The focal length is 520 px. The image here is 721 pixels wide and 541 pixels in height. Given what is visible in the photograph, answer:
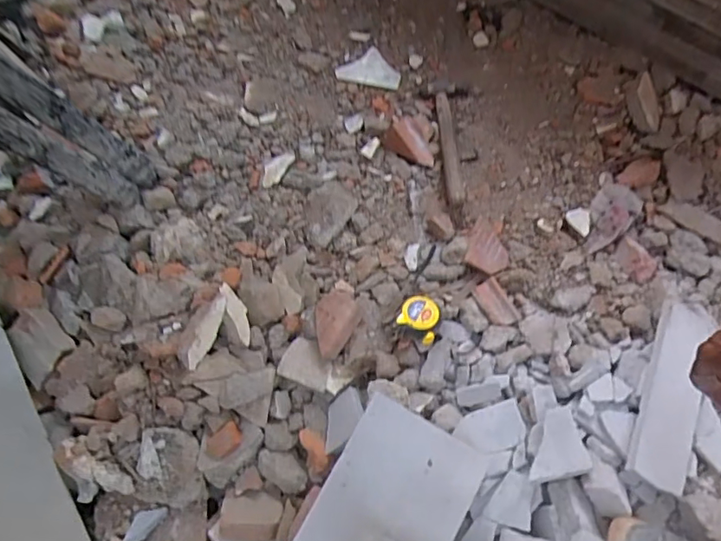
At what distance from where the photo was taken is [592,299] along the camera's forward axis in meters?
0.987

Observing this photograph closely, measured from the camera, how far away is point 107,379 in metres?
0.994

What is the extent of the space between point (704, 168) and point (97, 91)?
56.00 inches

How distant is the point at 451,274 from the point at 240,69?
2.413 ft

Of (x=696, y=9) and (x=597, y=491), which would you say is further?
(x=696, y=9)

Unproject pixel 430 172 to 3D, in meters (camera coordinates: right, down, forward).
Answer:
(0.148, -0.209, 1.109)

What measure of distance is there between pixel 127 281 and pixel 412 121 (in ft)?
2.202

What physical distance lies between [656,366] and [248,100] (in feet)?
3.326

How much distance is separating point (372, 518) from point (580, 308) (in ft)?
1.842

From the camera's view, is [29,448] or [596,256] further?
[596,256]

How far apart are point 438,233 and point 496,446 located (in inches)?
16.69

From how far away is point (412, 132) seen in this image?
110.9 cm

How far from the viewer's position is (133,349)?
100.3cm

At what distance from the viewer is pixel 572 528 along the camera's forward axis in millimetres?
770

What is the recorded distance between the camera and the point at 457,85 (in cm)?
121.6

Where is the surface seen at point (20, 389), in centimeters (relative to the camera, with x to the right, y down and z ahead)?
(-64.0, 22.4, 98.0)

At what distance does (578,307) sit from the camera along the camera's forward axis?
0.980 metres

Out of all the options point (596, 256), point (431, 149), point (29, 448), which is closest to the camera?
point (29, 448)

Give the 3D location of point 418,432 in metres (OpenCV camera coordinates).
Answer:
(0.084, 0.233, 0.750)

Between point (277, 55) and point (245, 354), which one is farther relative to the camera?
point (277, 55)

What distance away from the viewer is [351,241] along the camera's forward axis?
1.061 metres

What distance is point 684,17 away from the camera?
1136 millimetres

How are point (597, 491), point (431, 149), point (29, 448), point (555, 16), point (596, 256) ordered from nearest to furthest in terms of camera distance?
point (597, 491) → point (29, 448) → point (596, 256) → point (431, 149) → point (555, 16)
